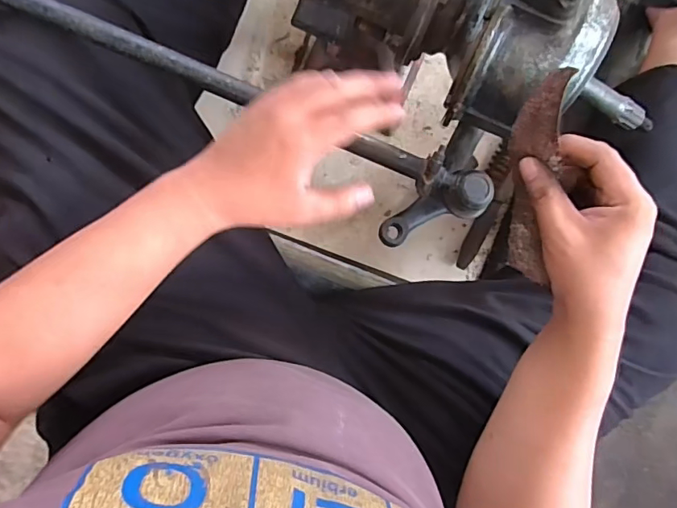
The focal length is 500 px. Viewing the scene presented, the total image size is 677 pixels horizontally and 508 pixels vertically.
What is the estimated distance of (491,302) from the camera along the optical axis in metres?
0.540

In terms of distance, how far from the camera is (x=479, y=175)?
18.84 inches

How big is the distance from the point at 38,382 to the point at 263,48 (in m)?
0.569

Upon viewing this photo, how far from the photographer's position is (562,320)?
1.236 ft

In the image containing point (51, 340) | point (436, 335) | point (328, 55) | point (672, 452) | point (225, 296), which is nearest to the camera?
point (51, 340)

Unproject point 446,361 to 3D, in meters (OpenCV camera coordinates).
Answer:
(0.111, 0.109, 0.500)

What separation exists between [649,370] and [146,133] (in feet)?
1.815

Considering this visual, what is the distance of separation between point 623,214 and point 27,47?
51.7cm

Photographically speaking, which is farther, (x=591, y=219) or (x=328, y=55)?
(x=328, y=55)

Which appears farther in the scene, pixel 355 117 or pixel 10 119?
pixel 10 119

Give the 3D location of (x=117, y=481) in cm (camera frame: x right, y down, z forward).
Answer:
(-11.5, 12.0, 27.2)

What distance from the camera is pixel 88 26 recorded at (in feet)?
1.481

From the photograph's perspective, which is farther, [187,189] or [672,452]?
[672,452]

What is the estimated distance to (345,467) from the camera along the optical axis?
0.344 meters

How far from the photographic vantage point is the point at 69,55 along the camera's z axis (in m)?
0.476

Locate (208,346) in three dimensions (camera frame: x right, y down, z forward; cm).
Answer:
(-11.2, 8.2, 44.9)

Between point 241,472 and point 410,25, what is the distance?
391mm

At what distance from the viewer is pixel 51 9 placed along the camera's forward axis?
1.474ft

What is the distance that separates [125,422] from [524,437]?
0.312 metres

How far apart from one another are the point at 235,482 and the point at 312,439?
0.066 m

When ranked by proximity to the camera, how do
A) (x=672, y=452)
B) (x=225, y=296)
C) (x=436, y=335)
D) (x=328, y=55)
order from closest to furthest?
1. (x=225, y=296)
2. (x=436, y=335)
3. (x=328, y=55)
4. (x=672, y=452)

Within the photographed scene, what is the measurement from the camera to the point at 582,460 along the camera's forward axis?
1.295 ft

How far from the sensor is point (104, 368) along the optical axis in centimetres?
42.0
